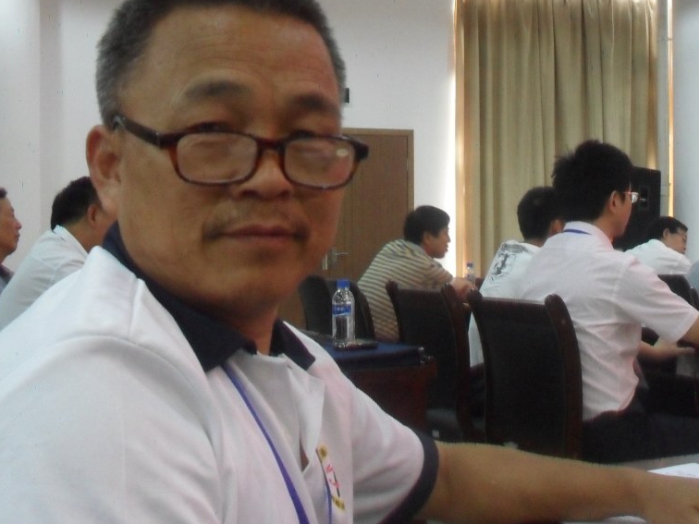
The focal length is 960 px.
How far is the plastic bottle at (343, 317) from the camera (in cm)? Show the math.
Edges: (342, 279), (343, 348)
Real size ≈ 18.7 cm
Size in pixels = √((343 - 342)² + (348 - 279)²) = 69 px
Depth = focal length · real size / size in pixels = 960 · 18.7 / 69 = 260.2 cm
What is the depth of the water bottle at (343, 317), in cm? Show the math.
Edges: (342, 279), (343, 348)
Real size ≈ 18.6 cm
Size in pixels = √((343 - 342)² + (348 - 279)²) = 69 px
Depth = focal length · real size / size in pixels = 960 · 18.6 / 69 = 258.8 cm
